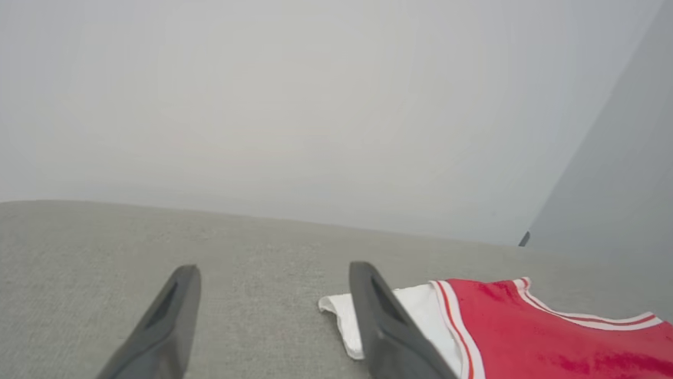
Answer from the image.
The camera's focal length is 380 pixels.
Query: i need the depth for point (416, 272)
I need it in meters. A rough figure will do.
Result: 0.37 m.
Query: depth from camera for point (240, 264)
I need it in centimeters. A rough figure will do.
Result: 34 cm.
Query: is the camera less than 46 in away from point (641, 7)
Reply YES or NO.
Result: YES.
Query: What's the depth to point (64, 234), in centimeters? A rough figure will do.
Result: 33 cm.
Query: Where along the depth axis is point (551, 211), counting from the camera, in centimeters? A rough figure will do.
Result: 79 cm.
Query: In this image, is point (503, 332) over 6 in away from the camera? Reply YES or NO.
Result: YES.
